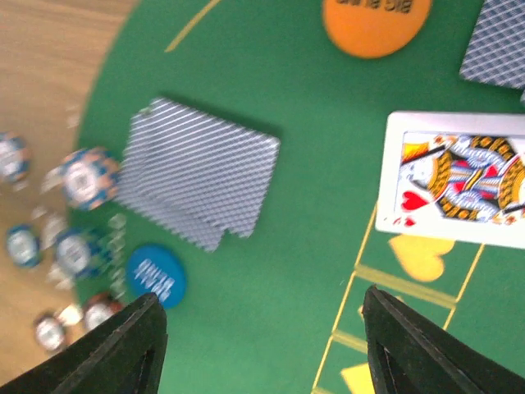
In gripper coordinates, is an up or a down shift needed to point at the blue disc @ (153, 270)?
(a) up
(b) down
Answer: b
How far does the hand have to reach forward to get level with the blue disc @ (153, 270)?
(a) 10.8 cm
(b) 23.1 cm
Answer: a
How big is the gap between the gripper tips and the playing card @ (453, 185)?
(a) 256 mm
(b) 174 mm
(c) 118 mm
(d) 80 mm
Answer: c
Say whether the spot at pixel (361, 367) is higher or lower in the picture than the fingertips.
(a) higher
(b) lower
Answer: b
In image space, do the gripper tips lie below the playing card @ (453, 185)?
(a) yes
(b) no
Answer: a
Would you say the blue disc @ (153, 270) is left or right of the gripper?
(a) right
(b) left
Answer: b
